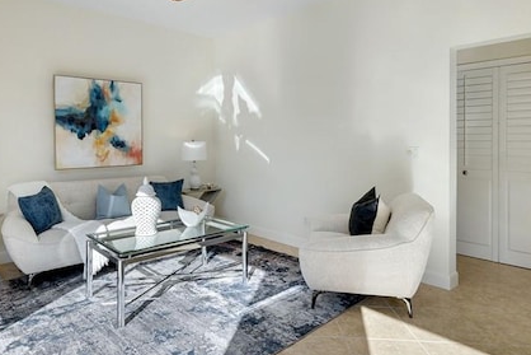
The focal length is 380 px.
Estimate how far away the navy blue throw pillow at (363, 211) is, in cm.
296.9
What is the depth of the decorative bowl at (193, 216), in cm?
333.4
